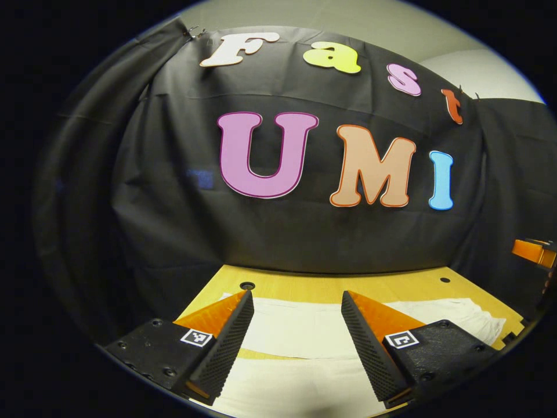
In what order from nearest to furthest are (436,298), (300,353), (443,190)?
(300,353), (436,298), (443,190)

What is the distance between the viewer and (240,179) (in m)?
0.58

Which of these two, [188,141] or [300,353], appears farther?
[188,141]

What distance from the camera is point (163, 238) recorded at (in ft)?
2.07

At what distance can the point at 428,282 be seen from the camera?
49.7 centimetres

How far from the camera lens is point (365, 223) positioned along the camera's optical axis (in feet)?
1.87

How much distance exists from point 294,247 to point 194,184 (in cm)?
42.5

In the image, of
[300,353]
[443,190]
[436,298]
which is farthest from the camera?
[443,190]

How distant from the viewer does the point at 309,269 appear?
63.7 cm

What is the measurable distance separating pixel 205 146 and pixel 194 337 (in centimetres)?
61.1

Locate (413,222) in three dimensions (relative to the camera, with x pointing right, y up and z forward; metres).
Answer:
(0.500, -0.054, 0.555)

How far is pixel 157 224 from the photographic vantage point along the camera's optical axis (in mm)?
617

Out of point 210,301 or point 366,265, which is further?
point 366,265

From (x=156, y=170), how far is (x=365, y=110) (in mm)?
778

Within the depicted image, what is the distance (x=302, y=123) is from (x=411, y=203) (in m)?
0.49

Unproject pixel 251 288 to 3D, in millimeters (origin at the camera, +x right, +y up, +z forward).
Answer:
(-93, -287, 544)

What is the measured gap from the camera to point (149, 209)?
600mm

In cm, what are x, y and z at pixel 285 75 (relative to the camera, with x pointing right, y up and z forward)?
(0.5, 50.5, 46.9)

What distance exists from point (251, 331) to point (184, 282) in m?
0.48

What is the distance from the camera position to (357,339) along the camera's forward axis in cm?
8.5

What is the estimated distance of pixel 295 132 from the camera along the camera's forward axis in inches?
20.60

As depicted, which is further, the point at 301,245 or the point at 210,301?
the point at 301,245

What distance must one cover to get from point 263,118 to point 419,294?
855 millimetres
